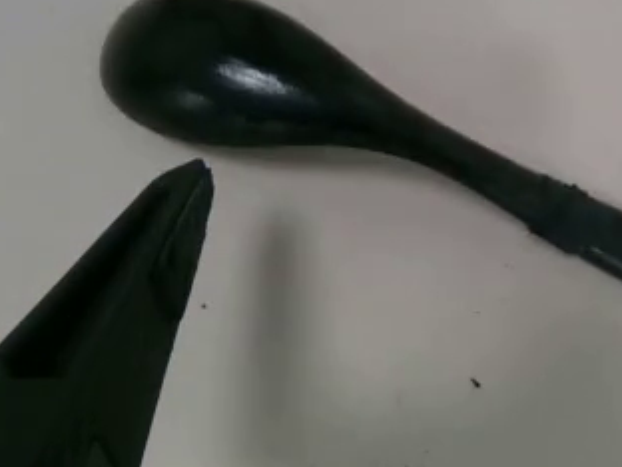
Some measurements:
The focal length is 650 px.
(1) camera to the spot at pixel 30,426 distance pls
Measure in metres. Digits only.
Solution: 0.073
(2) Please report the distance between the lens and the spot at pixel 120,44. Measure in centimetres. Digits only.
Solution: 15.9
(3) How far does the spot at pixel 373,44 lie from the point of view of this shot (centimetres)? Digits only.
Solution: 17.9
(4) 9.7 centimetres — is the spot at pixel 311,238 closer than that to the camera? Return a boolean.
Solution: False
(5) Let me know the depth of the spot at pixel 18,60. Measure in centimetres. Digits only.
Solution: 17.9
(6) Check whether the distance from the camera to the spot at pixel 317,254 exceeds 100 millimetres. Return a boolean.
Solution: True
